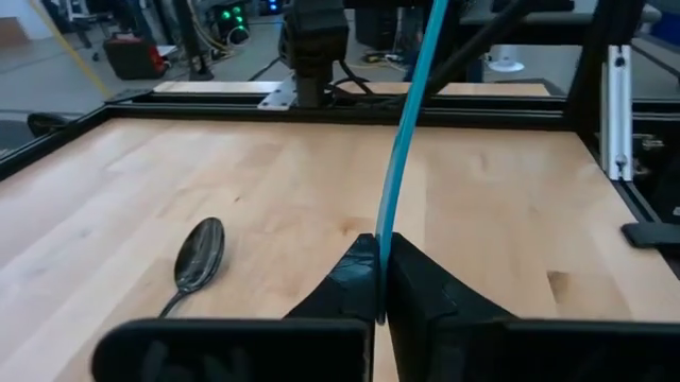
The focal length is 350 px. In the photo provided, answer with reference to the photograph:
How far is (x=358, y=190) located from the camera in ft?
1.231

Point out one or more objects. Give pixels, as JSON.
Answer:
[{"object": "blue-handled spoon", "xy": [409, 117]}]

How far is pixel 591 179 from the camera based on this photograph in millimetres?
363

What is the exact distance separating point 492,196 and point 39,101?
4201 millimetres

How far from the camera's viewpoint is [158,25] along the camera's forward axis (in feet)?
12.255

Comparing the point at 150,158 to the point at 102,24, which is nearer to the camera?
the point at 150,158

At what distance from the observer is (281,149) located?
0.463 metres

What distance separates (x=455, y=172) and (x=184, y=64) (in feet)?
13.035

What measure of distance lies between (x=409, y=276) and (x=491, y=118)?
0.449 m

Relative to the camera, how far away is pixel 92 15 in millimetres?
3780

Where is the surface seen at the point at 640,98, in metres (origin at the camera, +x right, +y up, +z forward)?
(0.414, 0.134, 0.474)

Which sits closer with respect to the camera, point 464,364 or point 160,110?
point 464,364

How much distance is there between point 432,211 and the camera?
1.109 feet

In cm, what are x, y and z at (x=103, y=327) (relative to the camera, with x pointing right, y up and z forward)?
(-18.0, -10.0, 25.6)

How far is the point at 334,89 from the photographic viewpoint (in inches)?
20.65

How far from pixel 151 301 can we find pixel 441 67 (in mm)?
412

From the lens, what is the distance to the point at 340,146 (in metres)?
0.457

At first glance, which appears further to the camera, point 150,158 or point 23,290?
point 150,158
